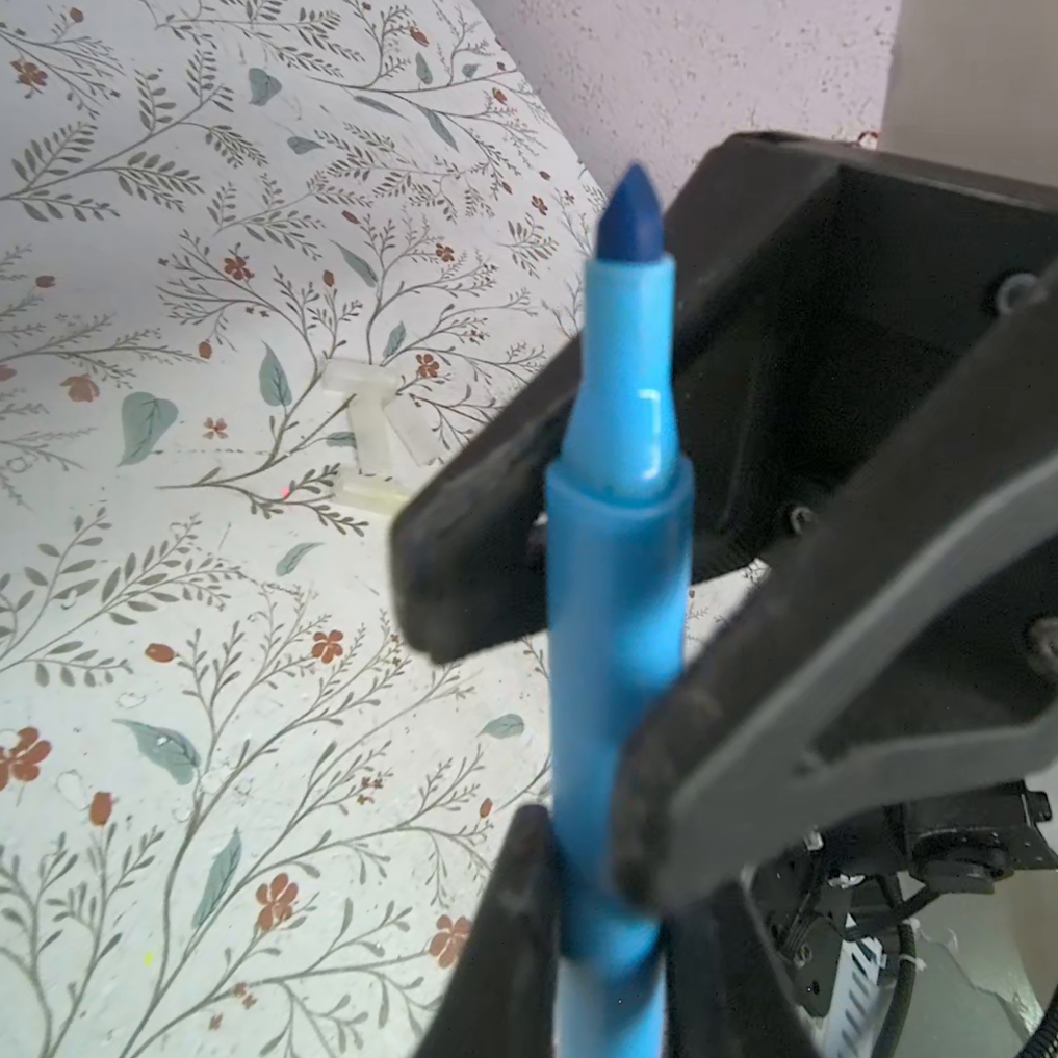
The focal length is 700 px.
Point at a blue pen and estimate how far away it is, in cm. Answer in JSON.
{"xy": [617, 581], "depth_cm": 6.8}
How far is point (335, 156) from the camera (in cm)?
40.9
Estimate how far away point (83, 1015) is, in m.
0.201
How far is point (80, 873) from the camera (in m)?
0.213
